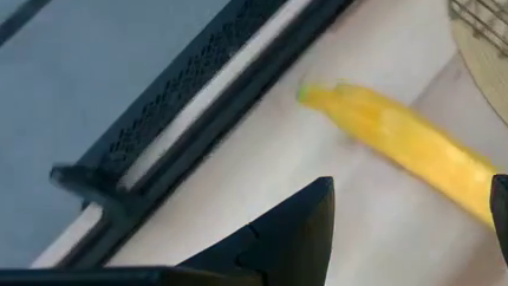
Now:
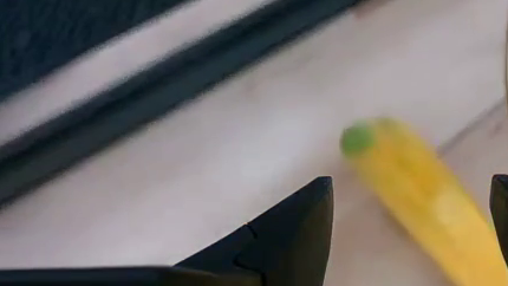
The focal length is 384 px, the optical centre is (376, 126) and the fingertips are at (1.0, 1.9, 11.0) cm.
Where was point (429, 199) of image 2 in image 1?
[377, 123]
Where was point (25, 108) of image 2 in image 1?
[150, 153]
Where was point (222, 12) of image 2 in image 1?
[245, 59]
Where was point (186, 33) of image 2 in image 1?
[225, 80]
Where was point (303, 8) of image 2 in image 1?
[291, 38]
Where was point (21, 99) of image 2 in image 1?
[149, 149]
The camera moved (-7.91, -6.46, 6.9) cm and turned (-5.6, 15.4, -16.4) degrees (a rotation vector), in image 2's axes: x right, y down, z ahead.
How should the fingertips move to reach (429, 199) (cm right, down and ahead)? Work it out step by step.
In image 1: (377, 123)
Lens distortion: small
Corrected for the turn = (377, 123) rotated by (5.6, -15.4, 16.4) degrees = (279, 70)
Shift in x = 279 - 429 = -150 px
Pixels from centre = 279 - 376 = -97 px
Depth = (focal length * move right - pixels from centre * move ahead) / shift = (384 * (-7.91) - (-97) * 6.9) / (-150) = (-3037.44 - (-669.3)) / (-150) = -2368.14 / (-150) = 15.8 cm
Right of the camera = (x - centre x) * depth / focal length = (429 - 376) * 15.8 / 384 = 2.2 cm
Down from the camera = (y - centre y) * depth / focal length = (199 - 126) * 15.8 / 384 = 3.0 cm
Offset = (right, down, depth) - fingertips = (2.2, 3.0, 15.8) - (1.0, 1.9, 11.0) = (1.2, 1.1, 4.8) cm
If I closed now, would that point be between the fingertips? no
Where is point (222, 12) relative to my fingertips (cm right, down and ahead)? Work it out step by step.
In image 1: (245, 59)
Lens distortion: small
Corrected for the turn = (245, 59) rotated by (5.6, -15.4, 16.4) degrees = (146, -49)
Shift in x = 146 - 222 = -76 px
Pixels from centre = 146 - 376 = -230 px
Depth = (focal length * move right - pixels from centre * move ahead) / shift = (384 * (-7.91) - (-230) * 6.9) / (-76) = (-3037.44 - (-1587)) / (-76) = -1450.44 / (-76) = 19.1 cm
Right of the camera = (x - centre x) * depth / focal length = (222 - 376) * 19.1 / 384 = -7.7 cm
Down from the camera = (y - centre y) * depth / focal length = (12 - 126) * 19.1 / 384 = -5.7 cm
Offset = (right, down, depth) - fingertips = (-7.7, -5.7, 19.1) - (1.0, 1.9, 11.0) = (-8.7, -7.6, 8.1) cm
If I closed now, would that point be between the fingertips? no
